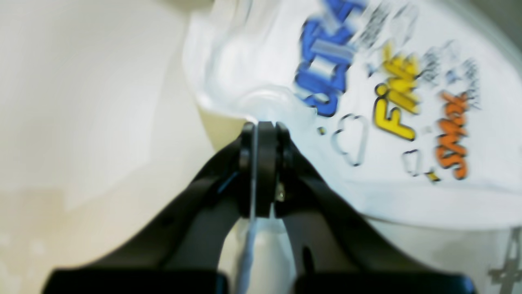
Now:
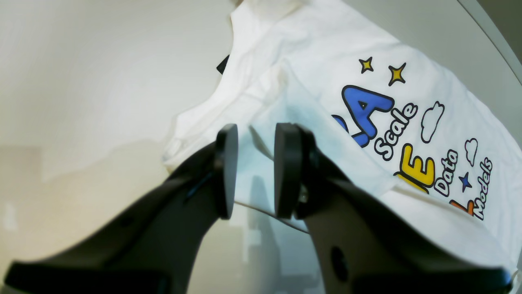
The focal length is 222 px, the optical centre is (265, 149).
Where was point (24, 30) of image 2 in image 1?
[15, 66]
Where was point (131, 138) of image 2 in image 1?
[116, 150]
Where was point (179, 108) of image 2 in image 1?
[158, 118]
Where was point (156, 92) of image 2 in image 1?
[136, 106]
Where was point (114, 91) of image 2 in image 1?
[98, 109]
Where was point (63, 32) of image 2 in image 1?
[49, 64]
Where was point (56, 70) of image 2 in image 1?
[45, 97]
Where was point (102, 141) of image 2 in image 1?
[90, 155]
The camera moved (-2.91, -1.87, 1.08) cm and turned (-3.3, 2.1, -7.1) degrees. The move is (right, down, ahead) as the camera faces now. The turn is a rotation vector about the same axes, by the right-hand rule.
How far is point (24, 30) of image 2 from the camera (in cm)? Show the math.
Same point in image 1: (15, 66)
Lens distortion: too large to triangulate
Depth by eye ≈ 16.3 cm
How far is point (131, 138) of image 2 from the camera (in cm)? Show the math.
Same point in image 1: (116, 150)
Lens distortion: small
With the camera's turn undone = (116, 150) rotated by (3.3, -2.1, 7.1) degrees = (105, 118)
Disparity in x = 105 - 131 = -26 px
Pixels from centre = 105 - 265 = -160 px
Depth = (focal length · move right - pixels from centre · move ahead) / disparity = (222 · (-2.91) - (-160) · 1.08) / (-26) = (-646.02 - (-172.8)) / (-26) = -473.22 / (-26) = 18.2 cm
